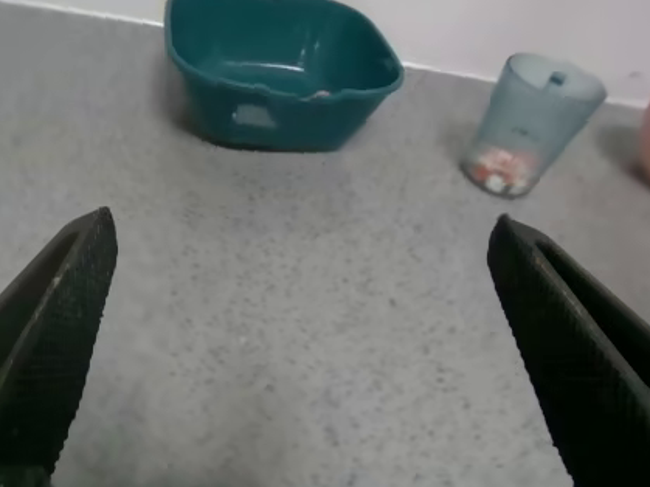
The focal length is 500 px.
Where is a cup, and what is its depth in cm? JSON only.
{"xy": [548, 95], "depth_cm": 42.3}
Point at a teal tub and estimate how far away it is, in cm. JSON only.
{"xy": [286, 59], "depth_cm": 56.4}
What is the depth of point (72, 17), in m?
0.60
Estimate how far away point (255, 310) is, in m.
0.34
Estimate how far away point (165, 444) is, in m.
0.27
